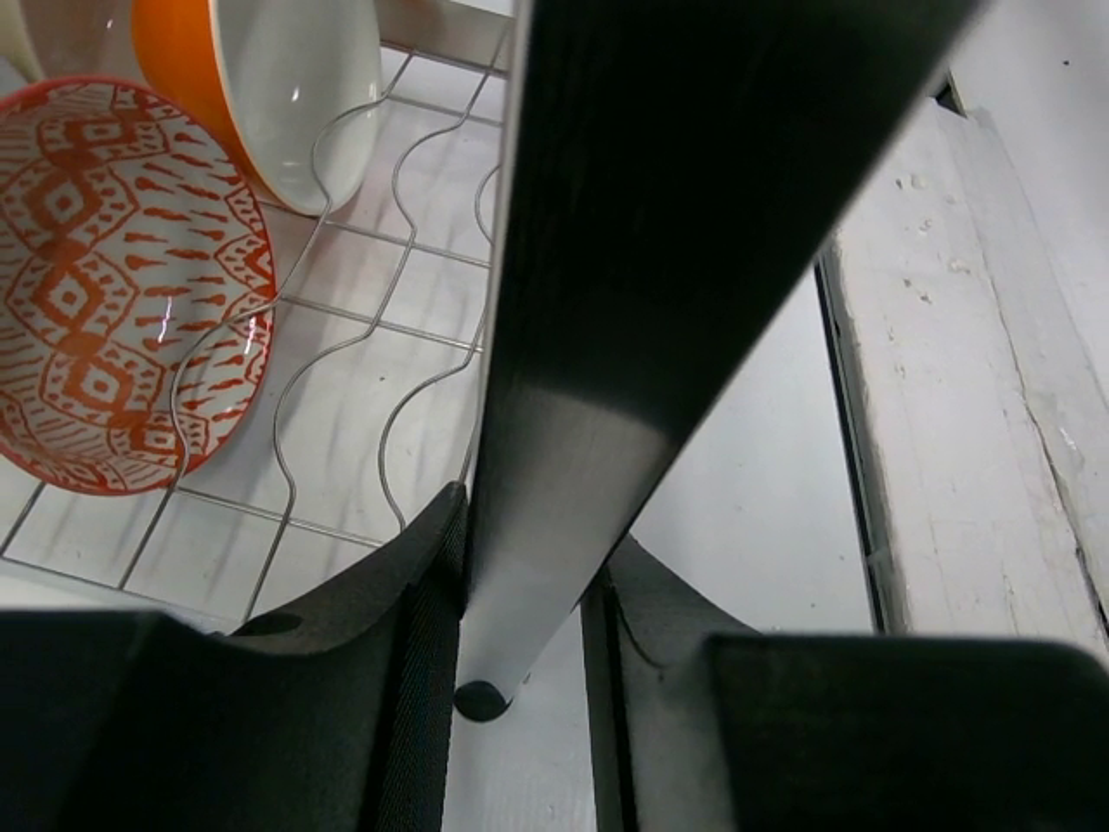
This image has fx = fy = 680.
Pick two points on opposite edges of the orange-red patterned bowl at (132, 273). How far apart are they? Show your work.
Real size ≈ 12.5 cm
Edge pixels: (137, 87), (137, 491)
Size in the image = 491 - 87 = 404 px
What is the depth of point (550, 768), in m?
0.24
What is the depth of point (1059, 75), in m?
0.50
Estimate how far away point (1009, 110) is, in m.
0.47
